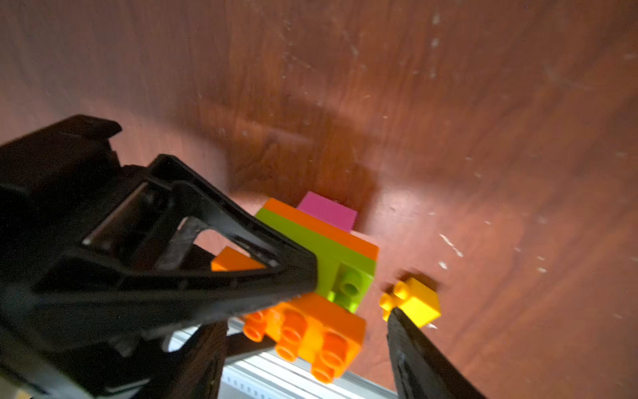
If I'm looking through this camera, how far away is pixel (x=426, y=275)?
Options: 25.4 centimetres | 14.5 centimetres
14.5 centimetres
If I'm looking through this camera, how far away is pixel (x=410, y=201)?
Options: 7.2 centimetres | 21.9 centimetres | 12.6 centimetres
12.6 centimetres
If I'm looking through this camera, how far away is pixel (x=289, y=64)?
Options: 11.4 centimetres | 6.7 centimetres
11.4 centimetres
